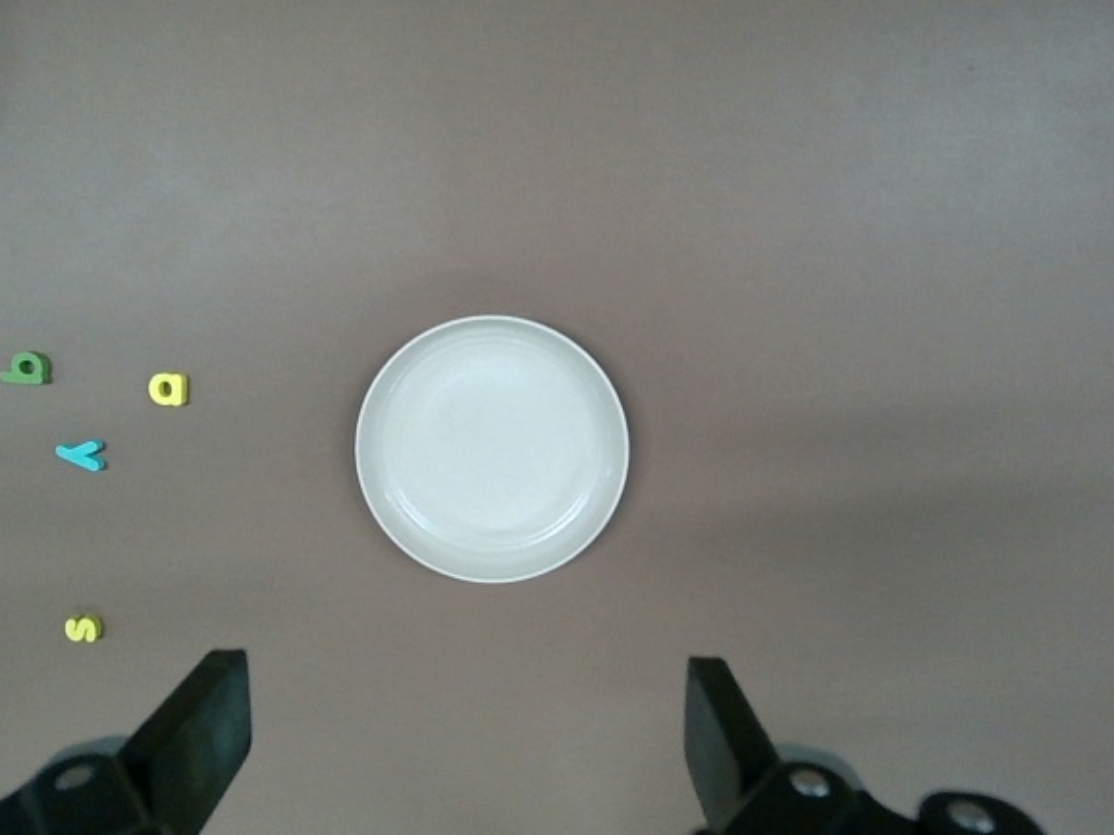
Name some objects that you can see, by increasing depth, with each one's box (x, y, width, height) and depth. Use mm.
- white plate: [357, 316, 271, 266], 563 mm
- yellow letter: [148, 372, 41, 35], 566 mm
- yellow letter: [66, 615, 38, 27], 591 mm

